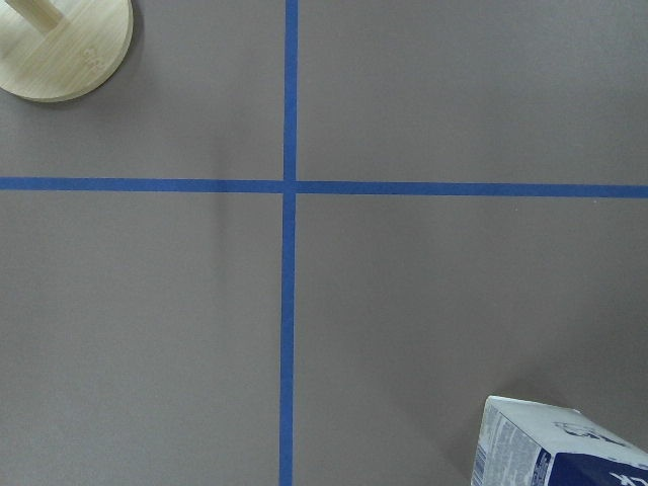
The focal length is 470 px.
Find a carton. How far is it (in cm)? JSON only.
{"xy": [534, 444], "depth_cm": 28.3}
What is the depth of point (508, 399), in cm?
36.7
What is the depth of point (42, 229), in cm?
37.2
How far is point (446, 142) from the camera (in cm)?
37.7
